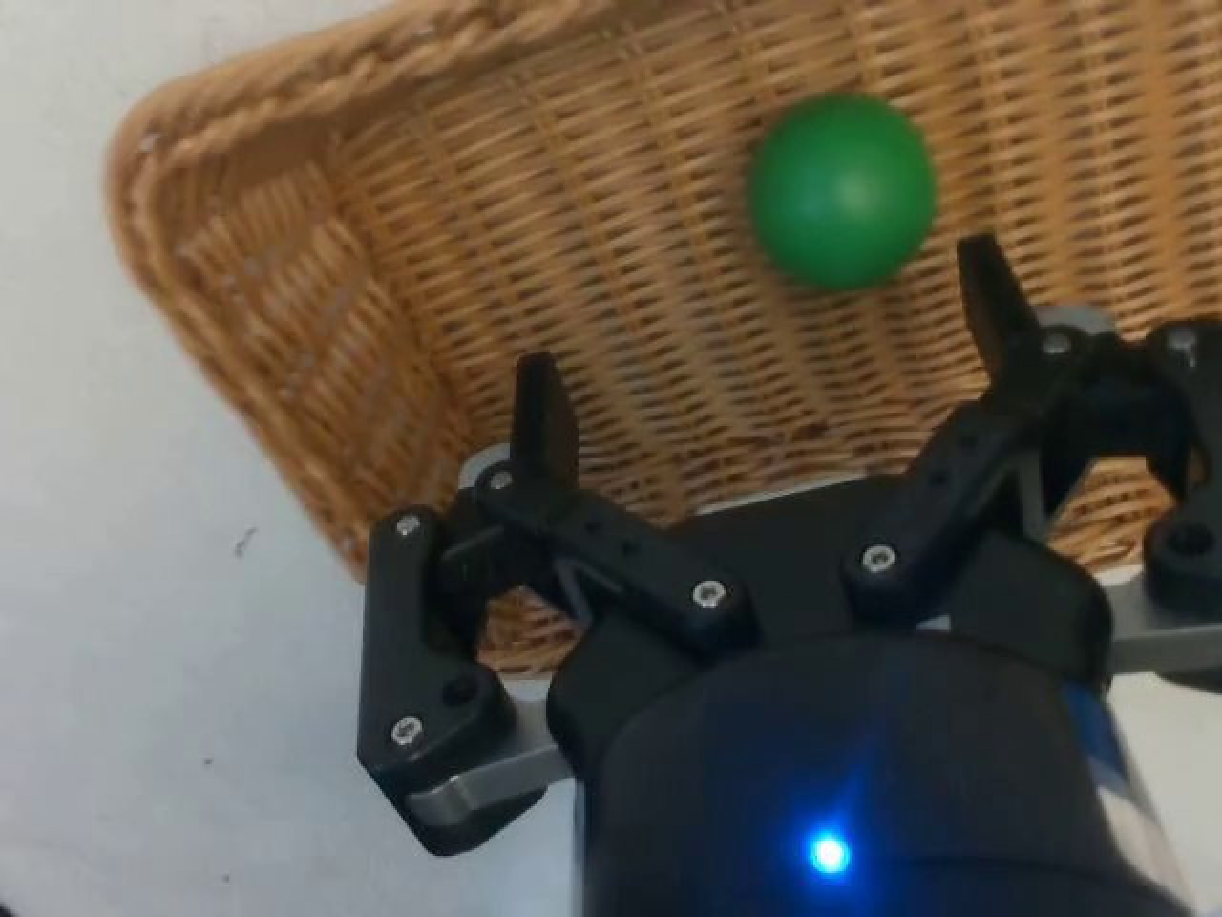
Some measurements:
Which side should I shove the ball from, right or left, so it slides out of the frame across the more distant side edge? Answer in JSON.
Answer: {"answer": "right"}
Cropping away the half of the image with the ball, which half would be kept, right or left? Answer in JSON.
Answer: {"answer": "left"}
Moving the wicker basket seen at [422, 191] which way, right or left, would make it less off-centre in the picture? Answer in JSON.
Answer: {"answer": "right"}
